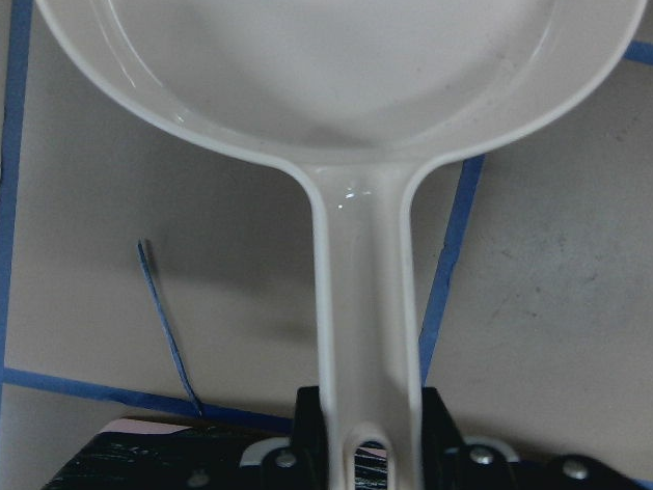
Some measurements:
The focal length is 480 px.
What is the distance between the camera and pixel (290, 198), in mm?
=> It's 259 millimeters away.
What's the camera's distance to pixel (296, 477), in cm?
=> It's roughly 10.6 centimeters from the lens.
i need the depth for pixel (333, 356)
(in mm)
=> 139 millimeters.
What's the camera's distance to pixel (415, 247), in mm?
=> 264 millimeters or so.
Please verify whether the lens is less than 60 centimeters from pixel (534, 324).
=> yep
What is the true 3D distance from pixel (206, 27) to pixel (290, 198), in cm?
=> Somewhere around 9.4 centimeters.
